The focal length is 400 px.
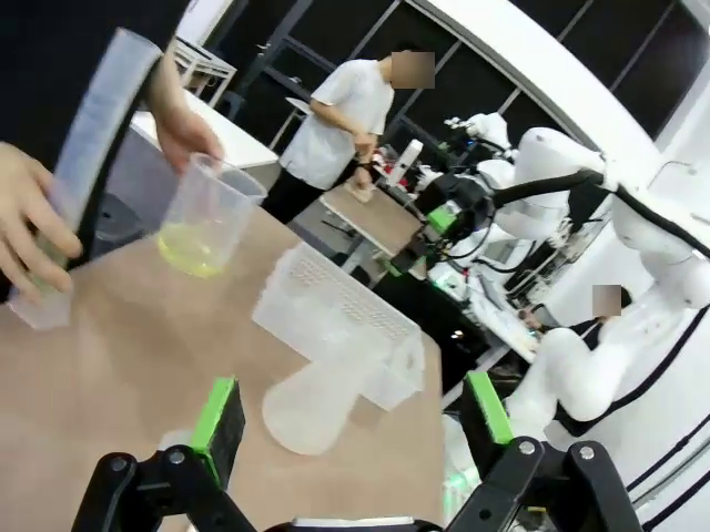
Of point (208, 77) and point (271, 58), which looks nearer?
point (208, 77)

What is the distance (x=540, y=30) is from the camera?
11.073ft

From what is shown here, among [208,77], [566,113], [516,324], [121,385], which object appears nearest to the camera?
[121,385]

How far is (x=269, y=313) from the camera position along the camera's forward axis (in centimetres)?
57.0

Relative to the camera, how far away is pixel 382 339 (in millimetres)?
425

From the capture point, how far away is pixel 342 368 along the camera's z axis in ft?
1.343

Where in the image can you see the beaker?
(208, 214)

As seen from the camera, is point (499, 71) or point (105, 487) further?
point (499, 71)

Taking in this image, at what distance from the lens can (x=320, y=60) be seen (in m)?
4.027

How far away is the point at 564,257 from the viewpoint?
431.1cm

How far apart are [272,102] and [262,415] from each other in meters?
4.461

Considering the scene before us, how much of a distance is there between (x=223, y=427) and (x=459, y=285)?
6.275ft

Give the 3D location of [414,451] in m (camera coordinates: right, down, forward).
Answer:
(0.093, 0.275, 0.575)

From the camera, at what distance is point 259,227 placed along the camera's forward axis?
850 mm

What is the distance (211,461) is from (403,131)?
4.390 meters

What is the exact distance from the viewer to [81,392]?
30.9cm

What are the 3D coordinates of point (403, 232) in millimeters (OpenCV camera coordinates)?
(270, -225, 2179)

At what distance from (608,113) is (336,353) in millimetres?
4611
